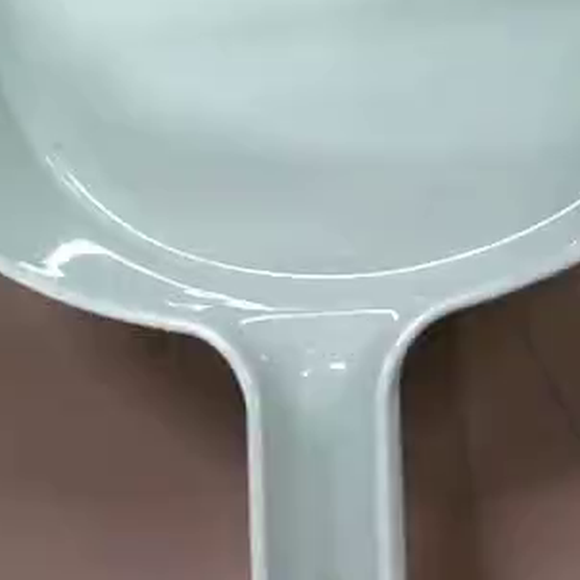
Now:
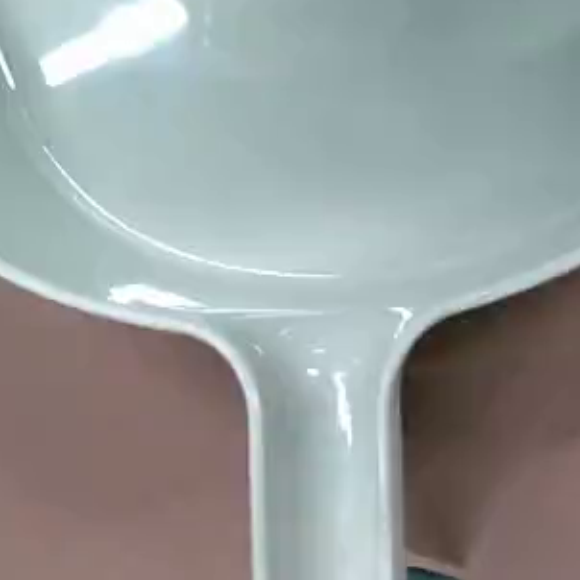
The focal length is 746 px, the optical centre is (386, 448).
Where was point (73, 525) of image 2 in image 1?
out of view
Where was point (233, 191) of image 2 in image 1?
out of view
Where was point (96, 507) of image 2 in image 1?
out of view
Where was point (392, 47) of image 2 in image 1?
out of view
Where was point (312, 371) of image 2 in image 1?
moved
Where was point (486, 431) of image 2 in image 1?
out of view
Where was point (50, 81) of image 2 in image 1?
out of view
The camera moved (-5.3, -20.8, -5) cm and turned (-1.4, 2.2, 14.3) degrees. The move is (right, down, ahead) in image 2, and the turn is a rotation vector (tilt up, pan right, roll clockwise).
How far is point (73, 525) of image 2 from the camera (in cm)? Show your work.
Match in image 1: out of view, so can't triangulate
Estimated depth ≈ 23.1 cm
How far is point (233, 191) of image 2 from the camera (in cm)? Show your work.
Match in image 1: out of view, so can't triangulate
Estimated depth ≈ 19.4 cm
